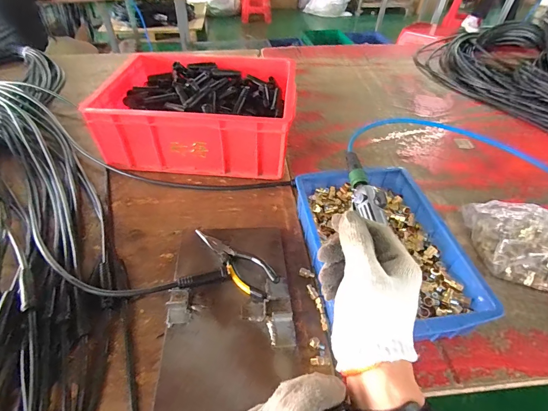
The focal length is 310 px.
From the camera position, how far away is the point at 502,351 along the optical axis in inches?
17.15

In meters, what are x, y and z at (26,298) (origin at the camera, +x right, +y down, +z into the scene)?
(-0.333, 0.125, 0.399)

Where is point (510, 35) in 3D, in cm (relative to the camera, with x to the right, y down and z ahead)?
(86.9, -62.8, 119.2)

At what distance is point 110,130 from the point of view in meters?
0.60

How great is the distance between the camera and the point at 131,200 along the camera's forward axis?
60.7 centimetres

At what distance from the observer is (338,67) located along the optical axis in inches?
43.76

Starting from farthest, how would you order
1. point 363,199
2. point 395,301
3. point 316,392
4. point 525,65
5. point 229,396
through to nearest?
point 525,65 > point 363,199 > point 229,396 > point 395,301 > point 316,392

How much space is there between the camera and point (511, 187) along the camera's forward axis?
26.77 inches

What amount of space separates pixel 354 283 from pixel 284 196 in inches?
14.84

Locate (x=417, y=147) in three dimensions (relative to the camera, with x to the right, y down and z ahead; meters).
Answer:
(0.348, -0.142, 0.776)

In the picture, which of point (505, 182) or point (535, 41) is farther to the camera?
point (535, 41)

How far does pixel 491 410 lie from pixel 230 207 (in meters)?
1.13

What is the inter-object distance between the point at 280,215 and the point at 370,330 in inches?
14.47

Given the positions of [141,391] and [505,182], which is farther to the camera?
[505,182]

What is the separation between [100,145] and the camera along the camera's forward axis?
24.52 inches

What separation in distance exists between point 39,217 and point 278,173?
0.47 meters

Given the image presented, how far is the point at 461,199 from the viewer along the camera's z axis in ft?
2.12

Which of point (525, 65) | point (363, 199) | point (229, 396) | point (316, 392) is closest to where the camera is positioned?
point (316, 392)

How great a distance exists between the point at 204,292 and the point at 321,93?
29.07 inches

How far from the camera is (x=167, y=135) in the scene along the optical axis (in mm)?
600

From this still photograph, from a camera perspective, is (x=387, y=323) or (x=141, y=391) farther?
(x=141, y=391)

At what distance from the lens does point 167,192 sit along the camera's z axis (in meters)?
0.64

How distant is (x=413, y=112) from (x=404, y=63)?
1.184ft
